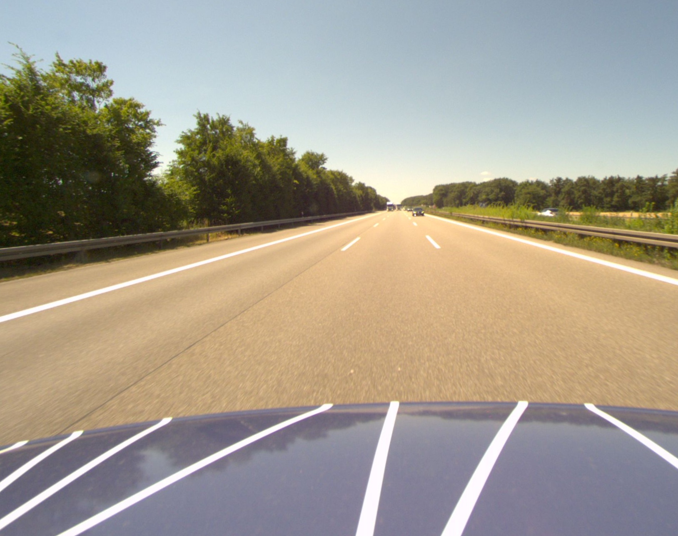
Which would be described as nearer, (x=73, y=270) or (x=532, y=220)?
(x=73, y=270)

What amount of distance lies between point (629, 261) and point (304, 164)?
4435 centimetres

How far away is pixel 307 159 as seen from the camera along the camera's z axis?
5504 cm

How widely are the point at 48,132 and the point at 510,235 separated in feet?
63.3

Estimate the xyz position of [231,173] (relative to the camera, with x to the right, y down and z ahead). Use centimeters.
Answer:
(-739, -678, 2774)

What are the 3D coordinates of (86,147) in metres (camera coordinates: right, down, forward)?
(-9.74, -4.83, 16.03)

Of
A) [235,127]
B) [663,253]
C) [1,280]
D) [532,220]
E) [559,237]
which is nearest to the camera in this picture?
[663,253]

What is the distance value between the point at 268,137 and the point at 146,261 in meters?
26.6

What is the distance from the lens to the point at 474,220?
3242 cm

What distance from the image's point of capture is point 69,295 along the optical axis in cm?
907

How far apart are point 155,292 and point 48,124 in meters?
9.91

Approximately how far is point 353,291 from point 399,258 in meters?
4.72

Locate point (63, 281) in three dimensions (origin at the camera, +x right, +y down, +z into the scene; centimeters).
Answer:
(-680, 25, 1093)

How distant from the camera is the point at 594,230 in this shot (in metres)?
12.2

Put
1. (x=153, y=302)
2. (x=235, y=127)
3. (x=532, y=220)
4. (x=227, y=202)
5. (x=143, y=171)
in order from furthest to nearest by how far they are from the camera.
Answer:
(x=235, y=127)
(x=227, y=202)
(x=143, y=171)
(x=532, y=220)
(x=153, y=302)

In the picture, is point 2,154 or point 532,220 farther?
point 532,220

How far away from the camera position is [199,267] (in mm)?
12269

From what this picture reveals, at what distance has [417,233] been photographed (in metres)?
21.8

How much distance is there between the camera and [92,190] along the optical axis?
16886 millimetres

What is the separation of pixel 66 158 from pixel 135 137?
3.66 metres

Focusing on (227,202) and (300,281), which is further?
(227,202)

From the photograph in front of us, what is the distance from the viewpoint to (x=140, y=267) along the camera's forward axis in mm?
12892

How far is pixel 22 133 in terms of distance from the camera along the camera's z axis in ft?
44.9
